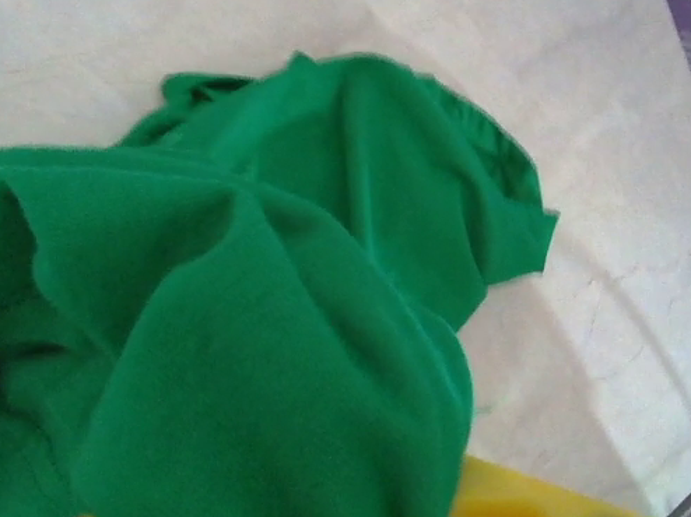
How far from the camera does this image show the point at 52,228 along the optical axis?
0.095 meters

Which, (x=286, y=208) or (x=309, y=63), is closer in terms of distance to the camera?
(x=286, y=208)

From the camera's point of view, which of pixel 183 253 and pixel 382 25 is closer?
pixel 183 253

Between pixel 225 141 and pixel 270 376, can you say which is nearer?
pixel 270 376

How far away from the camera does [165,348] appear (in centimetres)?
7.2

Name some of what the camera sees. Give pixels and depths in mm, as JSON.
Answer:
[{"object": "shirt", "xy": [228, 287], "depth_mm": 75}]

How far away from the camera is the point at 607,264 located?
1.309 ft

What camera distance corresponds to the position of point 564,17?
411mm

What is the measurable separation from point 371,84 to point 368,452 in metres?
0.245

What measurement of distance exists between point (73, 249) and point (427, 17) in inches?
12.32

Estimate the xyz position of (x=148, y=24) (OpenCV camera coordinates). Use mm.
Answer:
(-97, -115, 269)

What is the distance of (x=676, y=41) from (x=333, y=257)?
0.523 m

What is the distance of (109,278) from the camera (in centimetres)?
9.7

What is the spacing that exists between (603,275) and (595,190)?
0.207 ft

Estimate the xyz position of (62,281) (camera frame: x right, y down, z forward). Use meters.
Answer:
(-0.050, 0.004, 0.096)

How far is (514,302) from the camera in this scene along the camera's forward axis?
1.159ft

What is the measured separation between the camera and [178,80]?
264mm

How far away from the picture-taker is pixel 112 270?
0.318ft
